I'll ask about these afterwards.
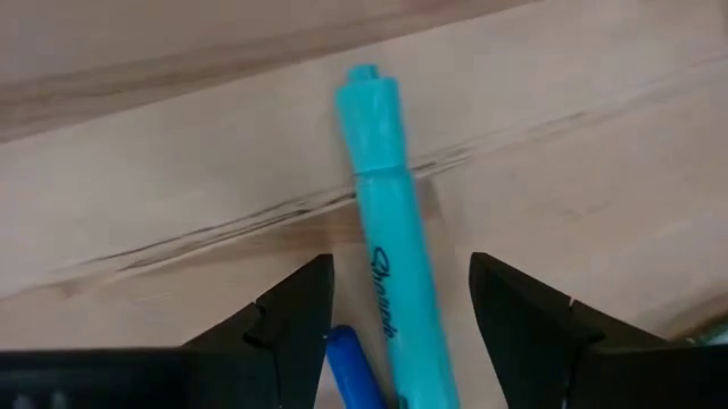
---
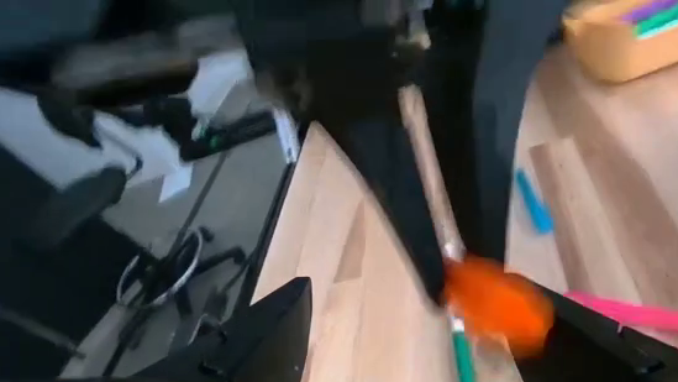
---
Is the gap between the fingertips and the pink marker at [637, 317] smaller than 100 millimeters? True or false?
false
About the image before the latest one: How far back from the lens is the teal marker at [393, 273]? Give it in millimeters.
~104 millimeters
